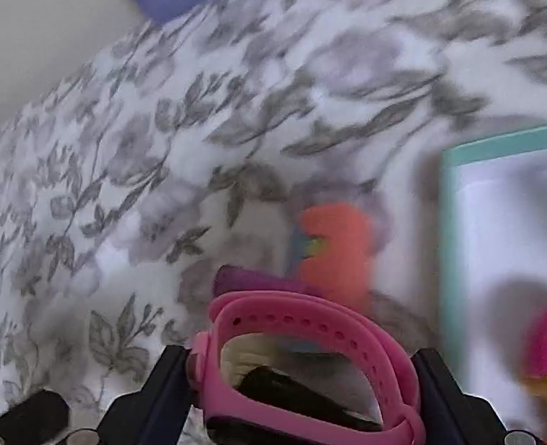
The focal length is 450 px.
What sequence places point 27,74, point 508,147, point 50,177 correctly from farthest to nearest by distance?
point 27,74 → point 50,177 → point 508,147

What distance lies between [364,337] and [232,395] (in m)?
0.042

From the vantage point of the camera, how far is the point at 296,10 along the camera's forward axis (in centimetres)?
31.4

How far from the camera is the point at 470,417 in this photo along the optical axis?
3.06 inches

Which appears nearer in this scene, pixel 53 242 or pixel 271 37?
pixel 271 37

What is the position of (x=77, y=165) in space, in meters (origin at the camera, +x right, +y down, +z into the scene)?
(-0.194, -0.058, 0.409)

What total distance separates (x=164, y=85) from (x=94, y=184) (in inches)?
4.21

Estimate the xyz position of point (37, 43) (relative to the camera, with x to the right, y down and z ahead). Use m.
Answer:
(-0.326, -0.246, 0.515)

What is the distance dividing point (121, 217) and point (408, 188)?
8.67 inches

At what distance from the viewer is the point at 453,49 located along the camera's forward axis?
22.3cm

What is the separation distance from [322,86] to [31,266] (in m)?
0.322

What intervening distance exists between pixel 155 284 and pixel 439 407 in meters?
0.223

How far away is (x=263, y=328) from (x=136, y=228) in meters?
0.198

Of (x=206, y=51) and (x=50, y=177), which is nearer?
(x=206, y=51)

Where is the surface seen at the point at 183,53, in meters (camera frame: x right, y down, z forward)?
(-0.083, -0.154, 0.378)

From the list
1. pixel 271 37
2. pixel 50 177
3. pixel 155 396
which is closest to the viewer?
pixel 155 396

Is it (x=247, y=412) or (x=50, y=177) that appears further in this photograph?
(x=50, y=177)

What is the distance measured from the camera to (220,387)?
94 mm

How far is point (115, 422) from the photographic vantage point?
7.9 cm

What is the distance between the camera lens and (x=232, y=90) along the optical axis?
314 mm

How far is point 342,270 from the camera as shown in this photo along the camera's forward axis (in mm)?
191

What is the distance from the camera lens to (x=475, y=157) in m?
0.171

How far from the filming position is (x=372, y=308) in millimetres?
195
